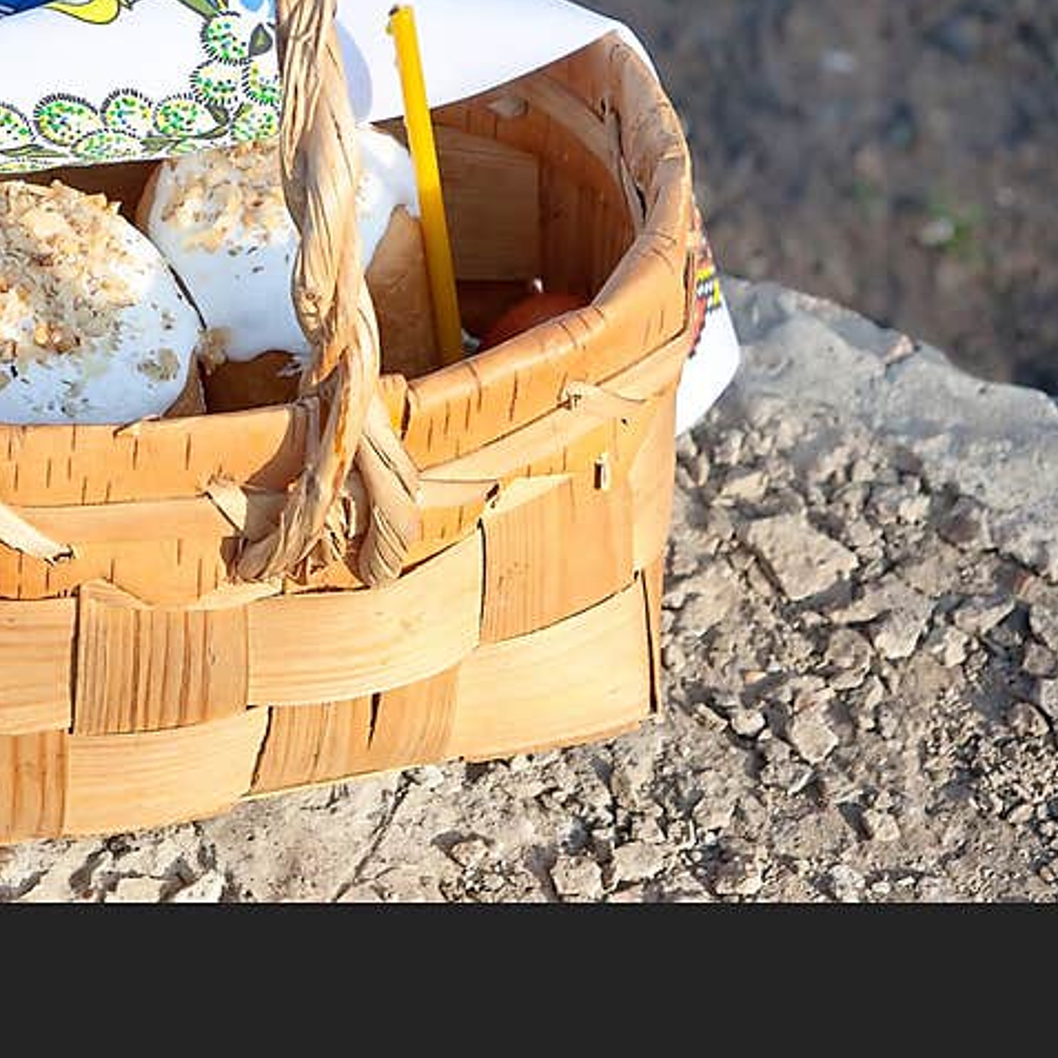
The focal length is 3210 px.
The estimated depth of the yellow candle from the camera is 38.6 inches.
As far as I can tell, the white icing on bread located at (14,309) is 36.0 inches from the camera.
From the viewpoint of this photo, the basket handle located at (309,156) is 31.9 inches away.
The real-world distance between the white cloth with floral print located at (14,80) and the yellow candle located at (429,185) is approximately 5.1 inches.
Relative to the camera, the woven basket sits at a depth of 33.3 inches.
The spot at pixel (513,209) appears at a camera distance of 41.4 inches.
